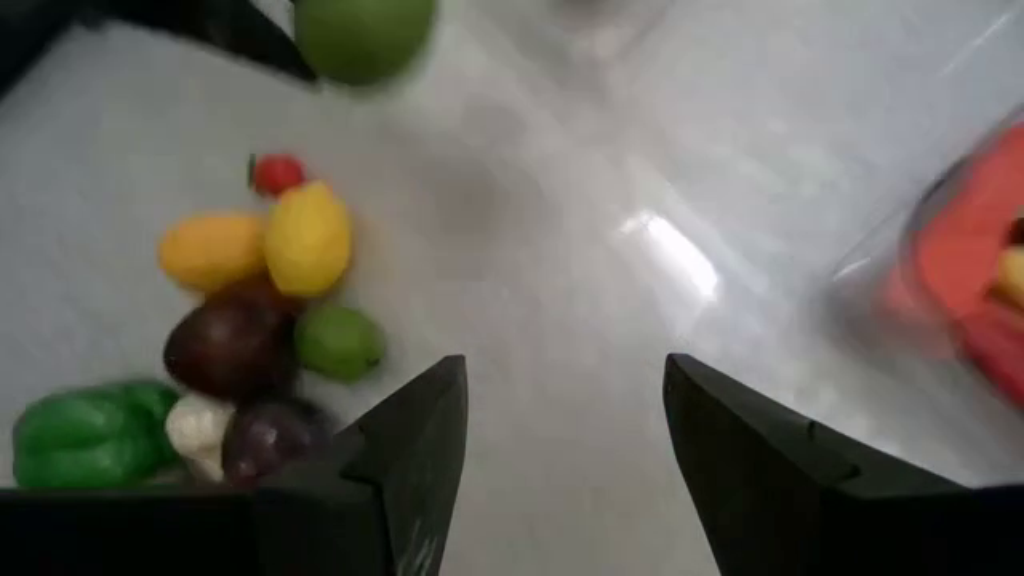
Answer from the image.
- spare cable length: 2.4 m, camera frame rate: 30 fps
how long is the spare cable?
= the spare cable is 2.4 m long.
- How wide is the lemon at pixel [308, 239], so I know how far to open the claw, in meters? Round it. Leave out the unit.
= 0.05
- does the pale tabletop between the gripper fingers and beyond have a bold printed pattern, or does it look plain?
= it looks plain, with just some shiny reflections and soft shadows on it.
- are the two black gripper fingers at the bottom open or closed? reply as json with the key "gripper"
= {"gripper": "open"}
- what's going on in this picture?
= a black two-fingered gripper is over a shiny pale surface with a cluster of fruit and veg on the left and something red on the right, all a bit blurry.
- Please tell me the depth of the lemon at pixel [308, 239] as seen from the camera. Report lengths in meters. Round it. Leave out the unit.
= 0.30
